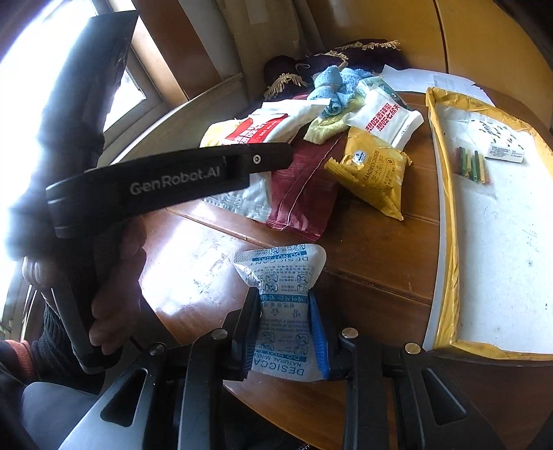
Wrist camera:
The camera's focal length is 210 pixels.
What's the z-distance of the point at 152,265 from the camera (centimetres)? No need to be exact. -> 21cm.
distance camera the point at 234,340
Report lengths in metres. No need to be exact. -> 0.08m.
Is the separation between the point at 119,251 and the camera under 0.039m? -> No.
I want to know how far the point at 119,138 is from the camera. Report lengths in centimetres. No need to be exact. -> 32cm.
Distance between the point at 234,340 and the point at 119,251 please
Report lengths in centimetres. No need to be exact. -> 8cm.
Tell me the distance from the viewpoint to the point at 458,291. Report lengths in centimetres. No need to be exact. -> 8cm.
